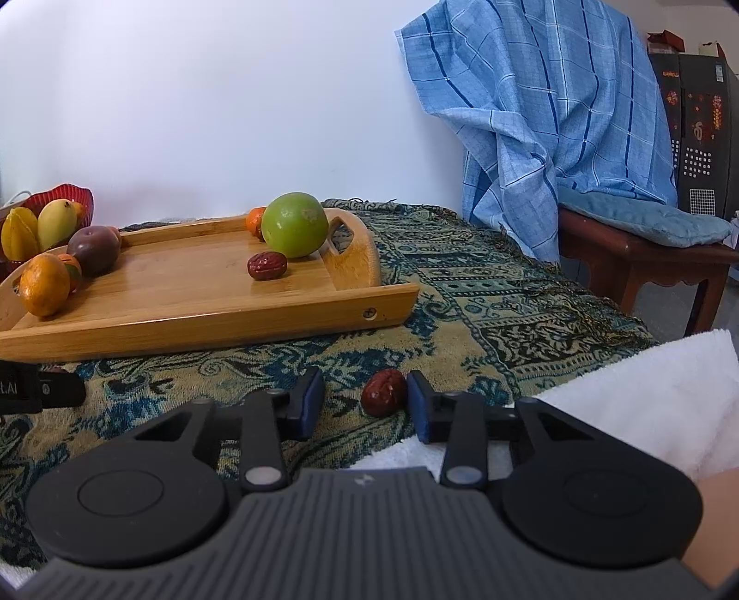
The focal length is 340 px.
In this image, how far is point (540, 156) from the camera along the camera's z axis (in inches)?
18.01

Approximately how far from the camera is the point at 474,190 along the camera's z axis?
0.68 meters

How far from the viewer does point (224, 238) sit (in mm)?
371

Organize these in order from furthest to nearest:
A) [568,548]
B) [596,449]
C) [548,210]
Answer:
[548,210] > [596,449] > [568,548]

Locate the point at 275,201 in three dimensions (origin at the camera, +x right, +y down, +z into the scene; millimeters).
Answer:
(-78, -81, 289)

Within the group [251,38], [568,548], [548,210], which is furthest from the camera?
[251,38]

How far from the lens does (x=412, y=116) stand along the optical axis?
2.202 feet

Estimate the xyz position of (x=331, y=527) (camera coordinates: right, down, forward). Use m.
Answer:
(-0.005, 0.036, 0.044)

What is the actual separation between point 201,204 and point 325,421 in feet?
2.10

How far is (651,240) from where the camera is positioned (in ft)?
1.17

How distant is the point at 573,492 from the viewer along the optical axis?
0.05 meters

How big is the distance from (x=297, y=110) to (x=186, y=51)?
0.29 m

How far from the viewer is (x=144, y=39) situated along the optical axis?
0.47m

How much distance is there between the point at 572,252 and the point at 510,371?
0.44m

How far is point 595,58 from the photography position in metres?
0.57

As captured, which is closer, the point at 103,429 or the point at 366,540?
the point at 366,540

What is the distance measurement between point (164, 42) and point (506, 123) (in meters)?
0.69

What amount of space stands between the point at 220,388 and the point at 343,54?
69.2 centimetres

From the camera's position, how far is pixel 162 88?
528 millimetres

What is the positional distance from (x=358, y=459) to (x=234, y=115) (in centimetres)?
68.3

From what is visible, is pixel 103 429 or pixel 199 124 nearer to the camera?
pixel 103 429

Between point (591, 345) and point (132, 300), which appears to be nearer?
point (591, 345)

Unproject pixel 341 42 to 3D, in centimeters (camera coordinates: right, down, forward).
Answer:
(-5.0, -52.1, 57.6)
